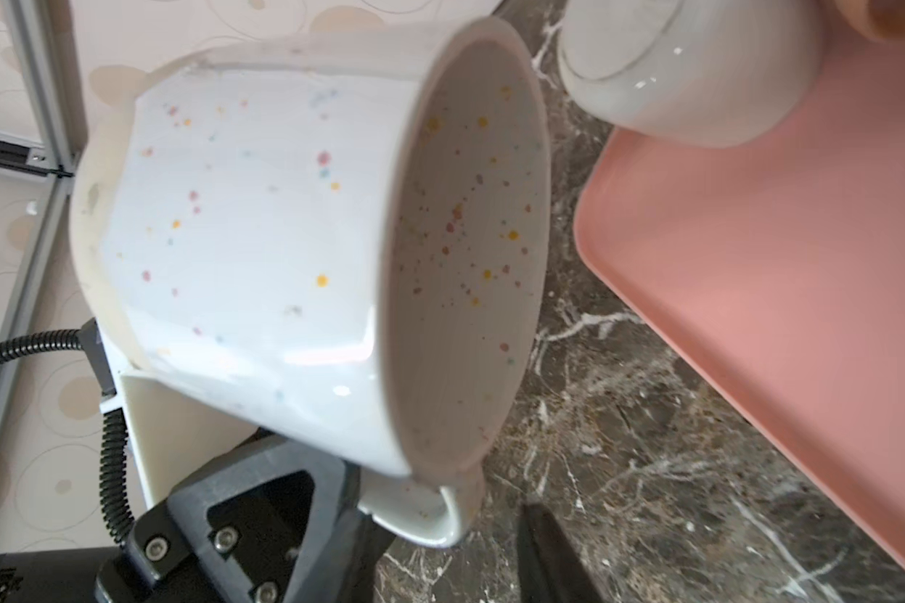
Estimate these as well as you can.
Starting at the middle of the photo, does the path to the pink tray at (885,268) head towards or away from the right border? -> towards
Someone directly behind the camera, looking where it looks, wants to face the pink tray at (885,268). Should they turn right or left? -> right
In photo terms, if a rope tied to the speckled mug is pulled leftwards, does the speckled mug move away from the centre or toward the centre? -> away from the centre
